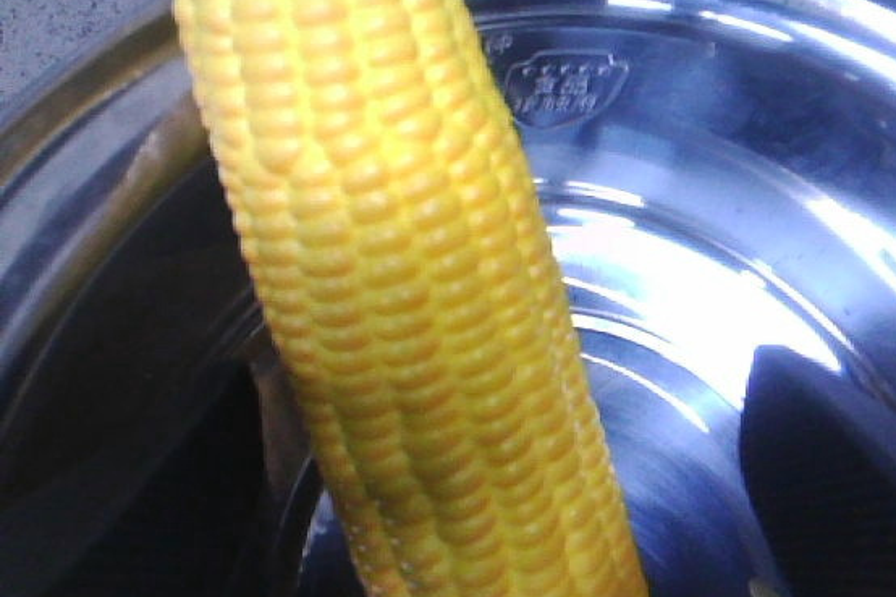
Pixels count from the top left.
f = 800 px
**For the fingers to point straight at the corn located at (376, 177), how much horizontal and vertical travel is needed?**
Jog 16 millimetres to the left and 37 millimetres up.

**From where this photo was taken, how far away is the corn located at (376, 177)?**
Around 104 millimetres.

